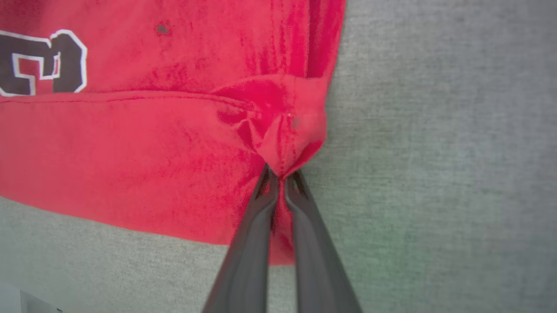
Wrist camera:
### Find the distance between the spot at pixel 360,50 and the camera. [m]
0.091 m or so.

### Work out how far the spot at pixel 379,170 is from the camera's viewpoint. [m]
Around 0.092 m.

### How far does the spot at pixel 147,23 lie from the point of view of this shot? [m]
About 0.108 m from the camera.

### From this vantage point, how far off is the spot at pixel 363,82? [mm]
About 91 mm.

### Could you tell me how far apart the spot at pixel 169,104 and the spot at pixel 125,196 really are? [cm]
About 6.3 cm.

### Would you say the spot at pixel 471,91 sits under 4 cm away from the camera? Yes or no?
No.

